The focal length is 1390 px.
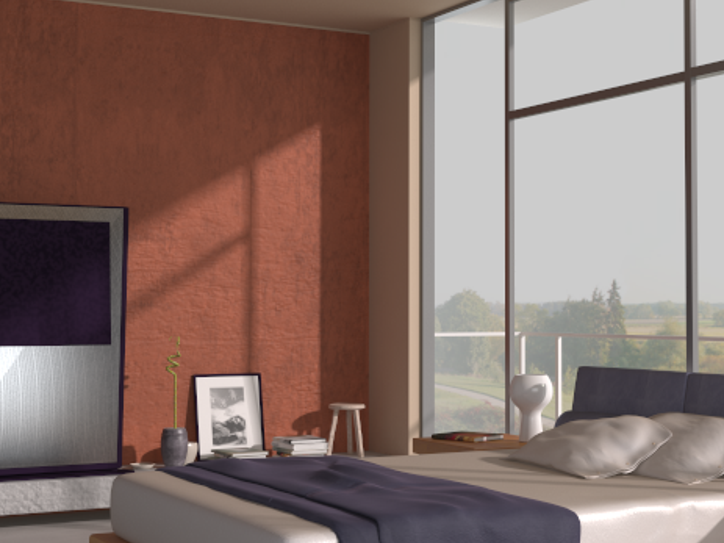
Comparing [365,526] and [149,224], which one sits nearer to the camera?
[365,526]

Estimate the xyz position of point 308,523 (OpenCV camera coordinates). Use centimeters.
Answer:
(-17, 79, 440)

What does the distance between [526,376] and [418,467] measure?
125 centimetres

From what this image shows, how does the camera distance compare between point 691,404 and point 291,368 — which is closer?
point 691,404

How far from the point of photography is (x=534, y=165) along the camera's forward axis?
84.8 feet

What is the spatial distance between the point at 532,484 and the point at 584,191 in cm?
2073

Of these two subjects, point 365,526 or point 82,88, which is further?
point 82,88

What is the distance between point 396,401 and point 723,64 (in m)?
3.59

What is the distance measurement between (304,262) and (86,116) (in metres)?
1.72

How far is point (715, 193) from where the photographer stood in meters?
25.1

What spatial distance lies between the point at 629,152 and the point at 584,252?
204 centimetres

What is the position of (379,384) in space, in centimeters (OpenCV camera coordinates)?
(12, 76, 941)

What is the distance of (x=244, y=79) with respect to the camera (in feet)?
30.2

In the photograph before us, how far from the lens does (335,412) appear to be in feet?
30.1

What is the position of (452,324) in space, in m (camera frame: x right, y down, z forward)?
(1.72, 1.00, 26.10)

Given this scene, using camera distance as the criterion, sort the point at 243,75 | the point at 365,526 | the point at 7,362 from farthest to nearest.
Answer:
the point at 243,75 > the point at 7,362 > the point at 365,526

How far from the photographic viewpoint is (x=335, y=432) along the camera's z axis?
9.44m

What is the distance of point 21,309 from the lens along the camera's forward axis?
809 cm

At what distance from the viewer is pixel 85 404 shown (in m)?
8.21

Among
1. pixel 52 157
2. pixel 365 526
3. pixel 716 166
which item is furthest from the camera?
pixel 716 166

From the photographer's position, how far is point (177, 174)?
29.5 feet

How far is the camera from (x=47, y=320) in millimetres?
8156

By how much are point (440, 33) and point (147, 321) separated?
60.1 ft
